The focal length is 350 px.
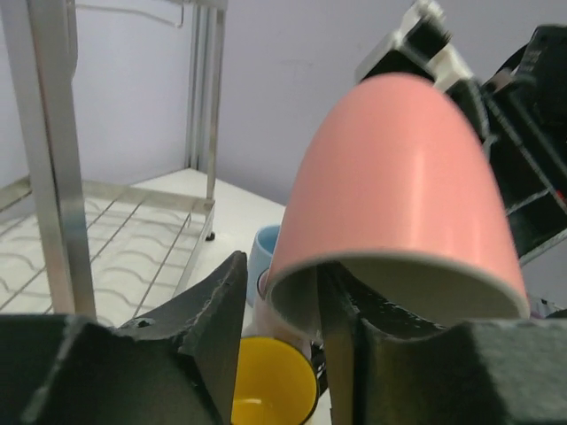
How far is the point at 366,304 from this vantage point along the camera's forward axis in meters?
0.089

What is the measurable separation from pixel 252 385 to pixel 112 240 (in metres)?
0.270

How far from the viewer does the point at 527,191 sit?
7.24 inches

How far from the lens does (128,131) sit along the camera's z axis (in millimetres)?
698

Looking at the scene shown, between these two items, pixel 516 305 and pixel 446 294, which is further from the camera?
pixel 446 294

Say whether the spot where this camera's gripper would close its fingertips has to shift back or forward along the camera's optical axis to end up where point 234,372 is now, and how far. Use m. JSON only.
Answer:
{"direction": "back", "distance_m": 0.037}

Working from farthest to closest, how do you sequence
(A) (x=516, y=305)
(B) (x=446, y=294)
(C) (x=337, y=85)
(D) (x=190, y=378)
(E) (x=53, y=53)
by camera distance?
(C) (x=337, y=85)
(B) (x=446, y=294)
(E) (x=53, y=53)
(A) (x=516, y=305)
(D) (x=190, y=378)

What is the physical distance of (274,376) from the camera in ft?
1.009

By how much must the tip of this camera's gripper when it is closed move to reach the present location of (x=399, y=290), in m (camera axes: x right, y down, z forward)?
(0.051, 0.015, 0.005)

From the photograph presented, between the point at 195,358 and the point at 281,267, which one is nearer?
the point at 195,358

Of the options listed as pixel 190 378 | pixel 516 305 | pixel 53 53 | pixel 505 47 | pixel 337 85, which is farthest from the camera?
pixel 337 85

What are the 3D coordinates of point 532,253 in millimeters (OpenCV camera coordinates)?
(118, 18, 163)

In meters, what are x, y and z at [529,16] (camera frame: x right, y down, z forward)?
(0.342, -0.278, 0.480)

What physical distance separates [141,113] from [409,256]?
0.732 meters

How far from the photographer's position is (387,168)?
110 mm

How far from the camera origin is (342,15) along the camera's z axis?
610 millimetres

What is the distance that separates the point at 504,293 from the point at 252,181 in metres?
0.743

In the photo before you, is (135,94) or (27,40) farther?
(135,94)

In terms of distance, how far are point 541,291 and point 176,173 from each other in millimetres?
768

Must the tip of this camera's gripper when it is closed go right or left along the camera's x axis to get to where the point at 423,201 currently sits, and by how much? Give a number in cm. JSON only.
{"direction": "right", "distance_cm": 4.0}

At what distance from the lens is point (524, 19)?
0.483m

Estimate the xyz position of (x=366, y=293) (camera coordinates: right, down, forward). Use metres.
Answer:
(0.023, 0.022, 0.097)

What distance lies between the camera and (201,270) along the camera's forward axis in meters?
0.505

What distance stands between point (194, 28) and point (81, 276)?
732 millimetres

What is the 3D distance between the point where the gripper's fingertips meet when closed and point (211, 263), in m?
0.395

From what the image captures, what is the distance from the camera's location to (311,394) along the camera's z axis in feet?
0.886

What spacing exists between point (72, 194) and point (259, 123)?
0.648 m
